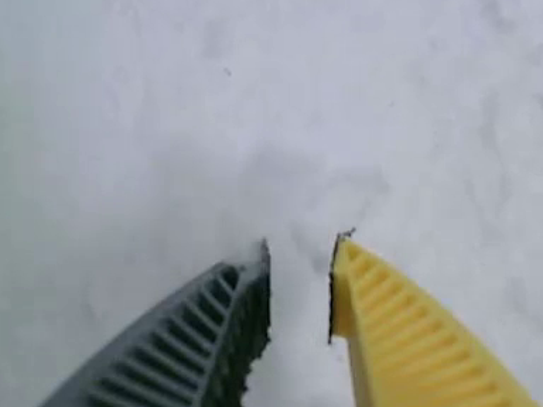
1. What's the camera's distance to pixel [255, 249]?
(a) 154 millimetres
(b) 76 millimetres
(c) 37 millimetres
(a)
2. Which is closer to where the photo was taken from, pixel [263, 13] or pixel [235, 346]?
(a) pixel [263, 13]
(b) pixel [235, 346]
(b)
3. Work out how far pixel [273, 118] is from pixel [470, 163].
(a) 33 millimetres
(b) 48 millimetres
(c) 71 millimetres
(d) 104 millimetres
(b)
